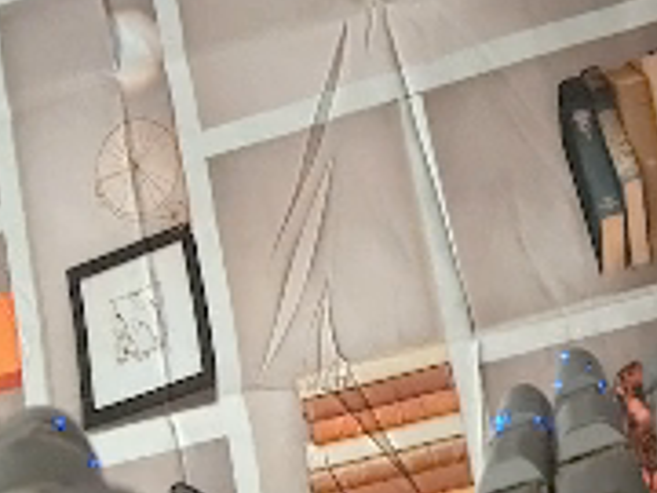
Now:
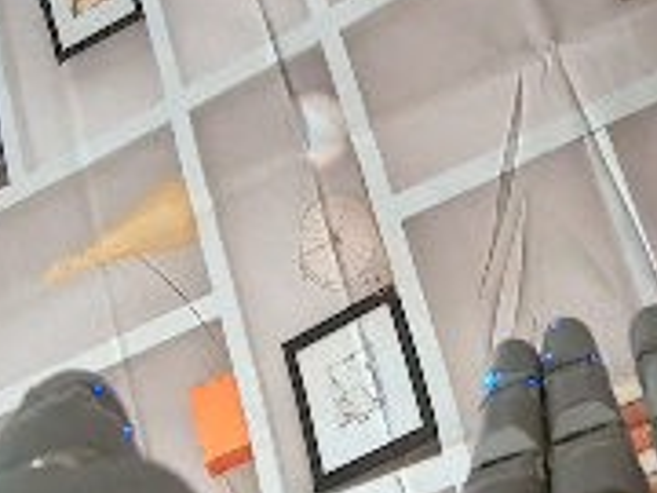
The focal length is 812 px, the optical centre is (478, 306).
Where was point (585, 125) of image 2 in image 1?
[402, 89]
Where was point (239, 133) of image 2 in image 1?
[47, 40]
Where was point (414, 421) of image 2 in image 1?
[193, 366]
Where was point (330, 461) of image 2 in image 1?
[102, 398]
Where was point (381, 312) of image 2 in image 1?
[174, 250]
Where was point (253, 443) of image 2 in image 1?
[24, 370]
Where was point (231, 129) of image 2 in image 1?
[39, 35]
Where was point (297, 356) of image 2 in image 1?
[81, 284]
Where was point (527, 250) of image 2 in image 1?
[328, 206]
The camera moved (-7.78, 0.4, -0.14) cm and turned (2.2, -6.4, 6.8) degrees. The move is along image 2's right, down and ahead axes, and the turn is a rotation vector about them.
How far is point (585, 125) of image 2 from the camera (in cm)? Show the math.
In image 1: (402, 89)
Lens distortion: small, but non-square pixels can throw off triangulation
Depth ≈ 55.2 cm
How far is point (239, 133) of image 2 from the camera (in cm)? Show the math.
In image 1: (47, 40)
Lens distortion: small, but non-square pixels can throw off triangulation
Depth ≈ 63.3 cm
